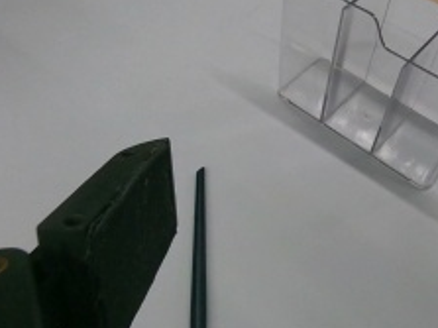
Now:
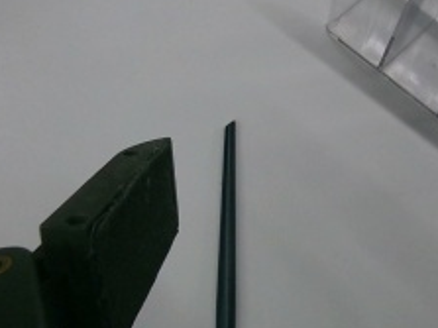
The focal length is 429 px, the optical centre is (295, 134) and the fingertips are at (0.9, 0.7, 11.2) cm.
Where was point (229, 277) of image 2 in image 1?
[201, 288]
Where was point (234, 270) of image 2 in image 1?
[205, 283]
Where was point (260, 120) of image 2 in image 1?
[225, 167]
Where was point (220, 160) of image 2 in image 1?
[193, 199]
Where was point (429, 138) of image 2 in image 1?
[365, 173]
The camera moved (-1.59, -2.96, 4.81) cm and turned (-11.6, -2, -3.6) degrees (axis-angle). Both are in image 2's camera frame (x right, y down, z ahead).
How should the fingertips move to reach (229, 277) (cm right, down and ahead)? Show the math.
In image 1: (201, 288)
Lens distortion: small
With the camera's turn undone = (201, 288) rotated by (11.6, 2, 3.6) degrees = (214, 189)
Disparity in y = 189 - 277 = -88 px
Pixels from centre = 189 - 134 = 55 px
Depth = (focal length · move down - pixels from centre · move ahead) / disparity = (429 · (-2.96) - 55 · 4.81) / (-88) = (-1269.84 - 264.55) / (-88) = -1534.39 / (-88) = 17.4 cm
Right of the camera = (x - centre x) · depth / focal length = (229 - 295) · 17.4 / 429 = -2.7 cm
Down from the camera = (y - centre y) · depth / focal length = (277 - 134) · 17.4 / 429 = 5.8 cm
Offset = (right, down, depth) - fingertips = (-2.7, 5.8, 17.4) - (0.9, 0.7, 11.2) = (-3.6, 5.1, 6.2) cm
Between the fingers? no
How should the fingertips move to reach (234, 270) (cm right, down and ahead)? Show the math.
In image 1: (205, 283)
Lens distortion: small
With the camera's turn undone = (205, 283) rotated by (11.6, 2, 3.6) degrees = (218, 185)
Disparity in y = 185 - 270 = -85 px
Pixels from centre = 185 - 134 = 51 px
Depth = (focal length · move down - pixels from centre · move ahead) / disparity = (429 · (-2.96) - 51 · 4.81) / (-85) = (-1269.84 - 245.31) / (-85) = -1515.15 / (-85) = 17.8 cm
Right of the camera = (x - centre x) · depth / focal length = (234 - 295) · 17.8 / 429 = -2.5 cm
Down from the camera = (y - centre y) · depth / focal length = (270 - 134) · 17.8 / 429 = 5.6 cm
Offset = (right, down, depth) - fingertips = (-2.5, 5.6, 17.8) - (0.9, 0.7, 11.2) = (-3.4, 4.9, 6.6) cm
Between the fingers? no
